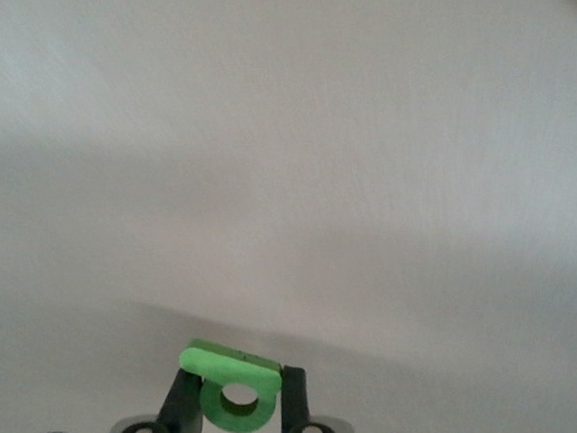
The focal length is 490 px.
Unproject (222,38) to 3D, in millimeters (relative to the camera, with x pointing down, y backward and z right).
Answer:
(-69, -190, -26)

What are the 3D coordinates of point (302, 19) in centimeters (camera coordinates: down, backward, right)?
(-7.6, -19.0, 0.5)

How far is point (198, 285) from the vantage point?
19.8 cm

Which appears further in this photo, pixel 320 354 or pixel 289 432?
pixel 320 354

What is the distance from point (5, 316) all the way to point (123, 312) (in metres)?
0.050

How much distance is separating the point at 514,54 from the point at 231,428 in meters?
0.170

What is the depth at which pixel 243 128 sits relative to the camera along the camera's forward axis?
0.193 m

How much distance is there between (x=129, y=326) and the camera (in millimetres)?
199

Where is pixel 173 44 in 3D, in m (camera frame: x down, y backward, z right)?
(-0.067, -0.190, -0.045)

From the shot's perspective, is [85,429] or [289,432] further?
[85,429]

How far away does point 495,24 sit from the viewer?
0.628ft

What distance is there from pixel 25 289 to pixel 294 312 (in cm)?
11.2

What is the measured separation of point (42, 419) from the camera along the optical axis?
202 millimetres

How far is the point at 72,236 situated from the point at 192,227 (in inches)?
1.95

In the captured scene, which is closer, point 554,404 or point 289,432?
point 289,432

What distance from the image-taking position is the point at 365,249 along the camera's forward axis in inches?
7.80

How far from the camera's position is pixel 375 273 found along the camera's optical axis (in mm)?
199

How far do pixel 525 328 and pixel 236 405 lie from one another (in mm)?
125

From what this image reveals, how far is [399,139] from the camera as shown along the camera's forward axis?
0.194 m

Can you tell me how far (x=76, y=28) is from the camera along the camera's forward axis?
0.618ft

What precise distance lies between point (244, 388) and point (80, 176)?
0.347 ft
